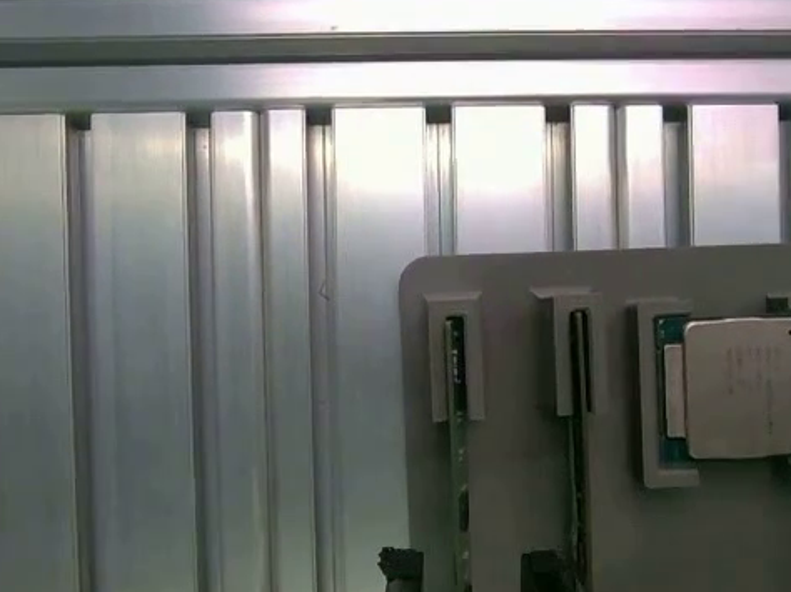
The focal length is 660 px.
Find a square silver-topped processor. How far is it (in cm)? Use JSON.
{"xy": [745, 364], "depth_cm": 20.0}
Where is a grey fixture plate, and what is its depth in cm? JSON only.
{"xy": [763, 552], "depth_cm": 21.4}
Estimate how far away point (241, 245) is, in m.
0.217
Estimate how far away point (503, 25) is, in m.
0.218
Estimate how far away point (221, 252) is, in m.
0.217
